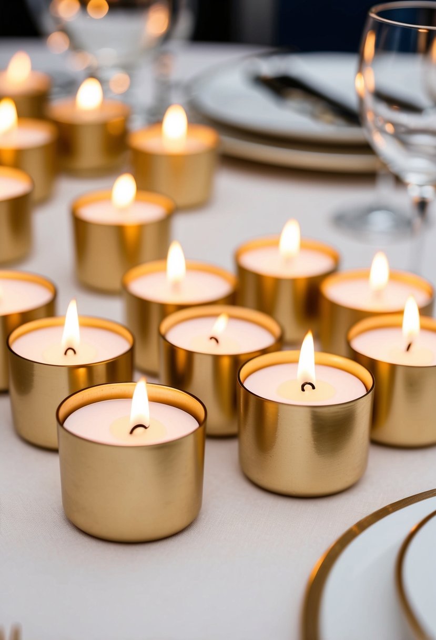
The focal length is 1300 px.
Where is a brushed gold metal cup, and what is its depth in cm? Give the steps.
Location: (132, 473)
Edges: (61, 473), (202, 472)
Span in pixels = sqrt((202 - 61)^2 + (473 - 472)^2) = 141 px
Actual span ≈ 4.9 cm
Depth = focal length * actual span / span in pixels = 1300 * 4.9 / 141 = 45.2 cm
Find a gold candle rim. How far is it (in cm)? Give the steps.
Location: (128, 393)
Edges: (59, 405), (206, 409)
Span in pixels = sqrt((206 - 59)^2 + (409 - 405)^2) = 147 px
Actual span ≈ 5.5 cm
Depth = focal length * actual span / span in pixels = 1300 * 5.5 / 147 = 48.6 cm
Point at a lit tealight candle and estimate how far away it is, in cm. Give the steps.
Location: (303, 420)
Edges: (306, 336), (306, 495)
Span in pixels = 495 - 336 = 159 px
Actual span ≈ 5.9 cm
Depth = focal length * actual span / span in pixels = 1300 * 5.9 / 159 = 48.2 cm
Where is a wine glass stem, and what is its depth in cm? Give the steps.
Location: (419, 221)
Edges: (415, 272), (422, 186)
Span in pixels = sqrt((422 - 415)^2 + (272 - 186)^2) = 86 px
Actual span ≈ 4.2 cm
Depth = focal length * actual span / span in pixels = 1300 * 4.2 / 86 = 63.5 cm
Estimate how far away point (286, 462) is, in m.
0.479
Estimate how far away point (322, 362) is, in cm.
52.0
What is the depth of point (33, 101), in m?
0.865
